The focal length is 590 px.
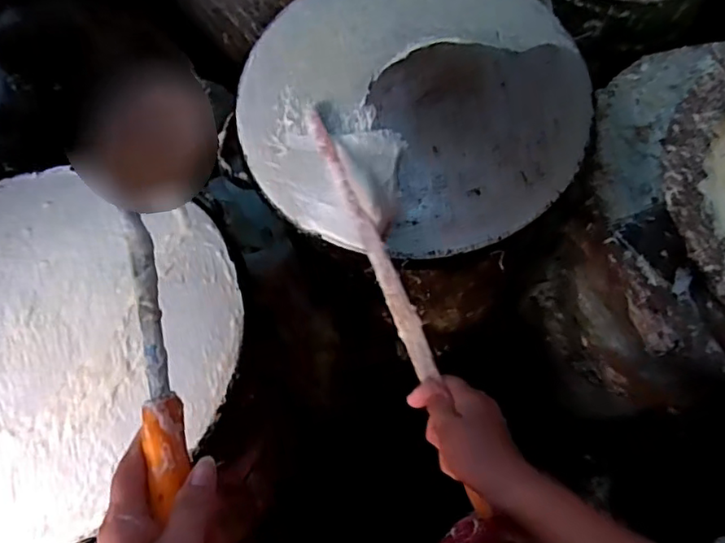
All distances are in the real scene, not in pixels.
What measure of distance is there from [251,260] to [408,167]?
34.7 centimetres

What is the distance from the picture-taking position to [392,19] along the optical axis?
66.8cm

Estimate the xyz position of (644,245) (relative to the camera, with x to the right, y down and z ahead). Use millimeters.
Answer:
(327, -30, 666)

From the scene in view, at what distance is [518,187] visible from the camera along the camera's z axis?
588mm

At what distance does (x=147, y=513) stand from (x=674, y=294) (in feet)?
1.865

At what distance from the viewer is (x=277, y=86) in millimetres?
649

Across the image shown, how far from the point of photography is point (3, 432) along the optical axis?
52.8cm

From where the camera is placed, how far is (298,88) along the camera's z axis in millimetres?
645

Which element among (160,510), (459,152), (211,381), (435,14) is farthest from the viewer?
(435,14)

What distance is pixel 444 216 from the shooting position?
58.2 centimetres

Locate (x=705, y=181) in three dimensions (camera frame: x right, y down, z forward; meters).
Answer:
(0.373, -0.098, 0.621)

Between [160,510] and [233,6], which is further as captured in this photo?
[233,6]

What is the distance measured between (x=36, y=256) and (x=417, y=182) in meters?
0.385

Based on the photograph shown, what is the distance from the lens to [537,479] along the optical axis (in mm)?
439

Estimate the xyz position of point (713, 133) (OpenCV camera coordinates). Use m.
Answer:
(0.395, -0.155, 0.644)

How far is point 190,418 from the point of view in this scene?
0.527 m

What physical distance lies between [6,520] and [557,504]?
45.3 cm

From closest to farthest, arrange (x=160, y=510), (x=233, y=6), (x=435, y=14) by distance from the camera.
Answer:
(x=160, y=510), (x=435, y=14), (x=233, y=6)

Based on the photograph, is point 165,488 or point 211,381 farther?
point 211,381

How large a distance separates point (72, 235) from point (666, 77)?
2.439ft

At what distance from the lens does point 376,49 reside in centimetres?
65.2

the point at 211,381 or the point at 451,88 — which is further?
the point at 451,88

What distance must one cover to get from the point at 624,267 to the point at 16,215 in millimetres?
661
